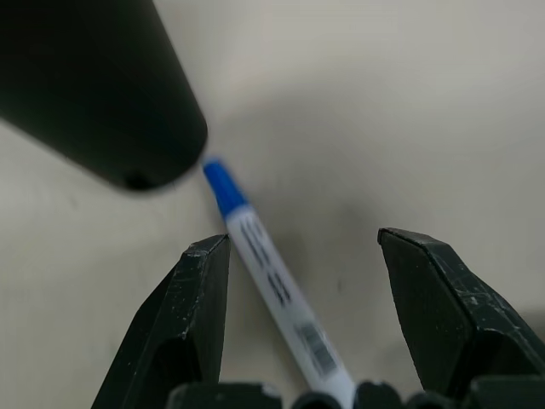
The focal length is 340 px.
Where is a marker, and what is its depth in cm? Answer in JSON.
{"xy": [326, 375], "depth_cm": 11.2}
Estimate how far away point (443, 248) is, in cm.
7.8
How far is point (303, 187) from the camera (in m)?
0.143
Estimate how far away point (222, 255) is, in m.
0.102
